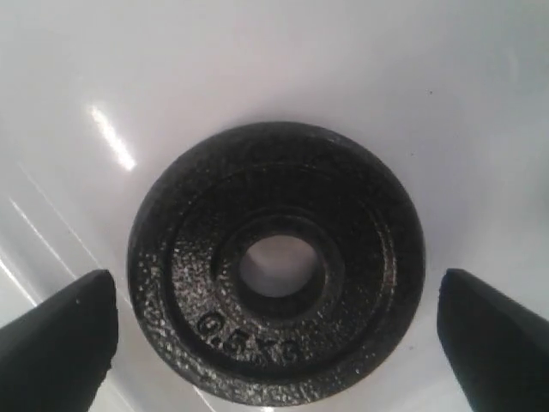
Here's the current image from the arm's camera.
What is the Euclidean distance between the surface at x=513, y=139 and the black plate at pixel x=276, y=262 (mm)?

91mm

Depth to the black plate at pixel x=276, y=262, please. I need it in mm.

143mm

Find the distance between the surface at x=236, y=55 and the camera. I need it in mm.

134mm

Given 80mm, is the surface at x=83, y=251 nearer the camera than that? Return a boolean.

false

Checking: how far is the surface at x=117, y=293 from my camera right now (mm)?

147mm

